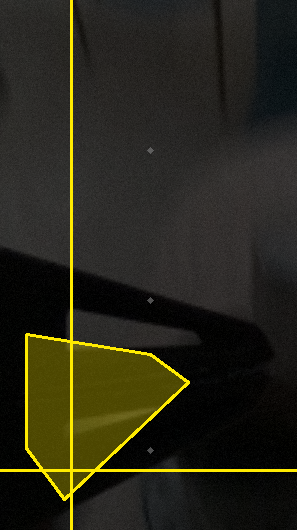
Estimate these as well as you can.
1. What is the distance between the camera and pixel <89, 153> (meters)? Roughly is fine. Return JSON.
{"result_m": 1.8}
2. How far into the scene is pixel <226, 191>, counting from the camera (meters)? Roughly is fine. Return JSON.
{"result_m": 0.5}
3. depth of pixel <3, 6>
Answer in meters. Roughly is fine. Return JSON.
{"result_m": 2.4}
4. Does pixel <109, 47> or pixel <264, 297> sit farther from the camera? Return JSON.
{"result": "pixel <109, 47>"}
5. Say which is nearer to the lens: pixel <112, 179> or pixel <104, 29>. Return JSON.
{"result": "pixel <112, 179>"}
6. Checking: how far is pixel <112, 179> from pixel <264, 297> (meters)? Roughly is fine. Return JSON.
{"result_m": 1.6}
